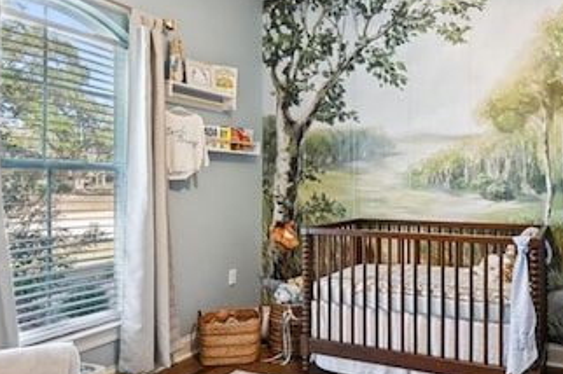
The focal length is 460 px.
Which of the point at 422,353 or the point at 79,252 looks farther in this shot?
the point at 79,252

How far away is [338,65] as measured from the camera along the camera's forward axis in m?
3.57

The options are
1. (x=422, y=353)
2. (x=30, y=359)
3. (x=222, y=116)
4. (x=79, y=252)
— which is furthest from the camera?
(x=222, y=116)

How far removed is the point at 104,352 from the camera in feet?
9.72

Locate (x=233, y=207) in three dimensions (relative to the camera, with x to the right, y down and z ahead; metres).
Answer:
(-0.32, 0.15, 3.76)

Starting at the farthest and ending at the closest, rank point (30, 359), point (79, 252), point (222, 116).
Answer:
point (222, 116) → point (79, 252) → point (30, 359)

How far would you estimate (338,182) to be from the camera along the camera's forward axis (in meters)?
3.60

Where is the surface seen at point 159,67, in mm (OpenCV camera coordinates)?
(-665, -707, 2971)

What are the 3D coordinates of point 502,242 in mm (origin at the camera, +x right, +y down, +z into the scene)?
(1128, 283, 2178)

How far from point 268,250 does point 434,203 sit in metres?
1.49

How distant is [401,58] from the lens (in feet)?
10.7

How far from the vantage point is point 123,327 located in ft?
9.74

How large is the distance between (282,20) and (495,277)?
2636 millimetres

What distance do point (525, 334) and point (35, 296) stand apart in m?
2.45

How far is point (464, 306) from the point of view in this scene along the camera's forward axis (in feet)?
7.63

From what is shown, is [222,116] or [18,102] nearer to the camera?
[18,102]

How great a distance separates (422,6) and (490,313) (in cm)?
216

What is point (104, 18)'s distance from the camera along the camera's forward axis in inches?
115

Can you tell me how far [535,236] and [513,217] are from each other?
2.28 ft

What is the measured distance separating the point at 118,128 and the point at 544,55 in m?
2.66

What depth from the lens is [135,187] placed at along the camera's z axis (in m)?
2.93

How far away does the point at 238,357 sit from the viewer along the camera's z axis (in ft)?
10.5
